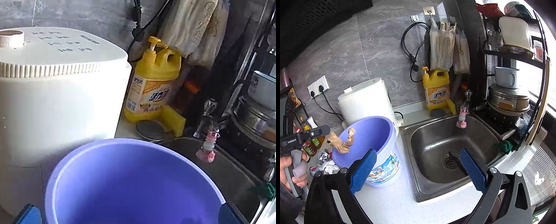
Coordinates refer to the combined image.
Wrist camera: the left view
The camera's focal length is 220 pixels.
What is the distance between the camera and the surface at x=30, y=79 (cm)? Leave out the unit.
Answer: 18.7
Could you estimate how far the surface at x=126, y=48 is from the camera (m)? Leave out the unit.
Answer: 0.559
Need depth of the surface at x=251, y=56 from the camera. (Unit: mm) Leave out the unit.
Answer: 600
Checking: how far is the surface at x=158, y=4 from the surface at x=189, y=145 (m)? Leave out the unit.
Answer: 0.411
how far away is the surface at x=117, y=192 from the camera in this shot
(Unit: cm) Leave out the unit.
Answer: 30.3
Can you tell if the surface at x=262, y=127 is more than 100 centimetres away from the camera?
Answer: No
